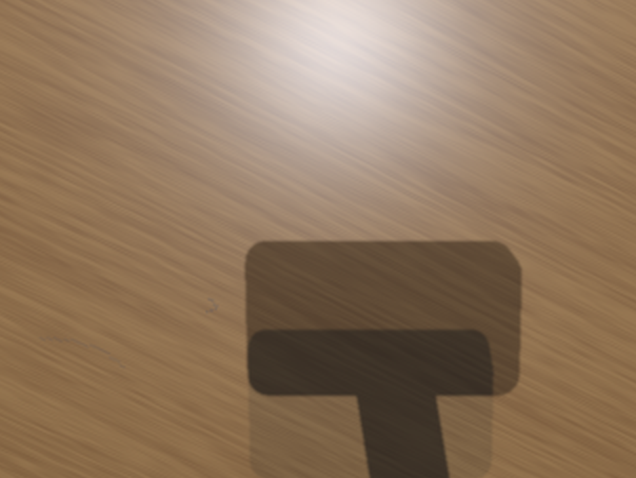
depth reading for pixel (14, 80) = 0.144 metres
camera-to-pixel (473, 263) distance = 0.144 metres
pixel (631, 145) z distance from camera = 0.138 metres
